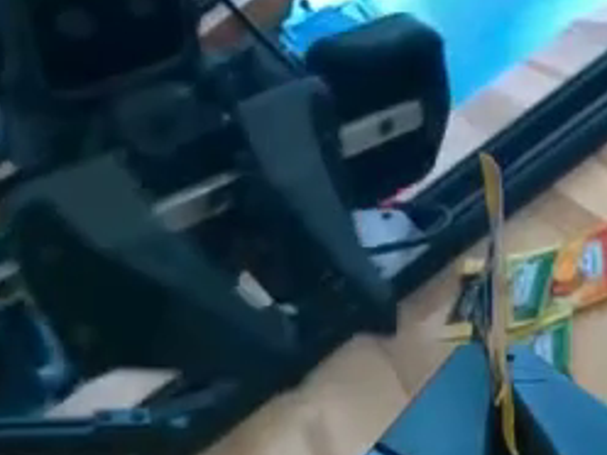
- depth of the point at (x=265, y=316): 17.6cm
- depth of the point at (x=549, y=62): 67.8cm
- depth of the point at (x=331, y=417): 50.8cm
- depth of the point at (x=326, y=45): 24.5cm
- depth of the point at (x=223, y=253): 24.8cm
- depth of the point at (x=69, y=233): 19.7cm
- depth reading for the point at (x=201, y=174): 23.8cm
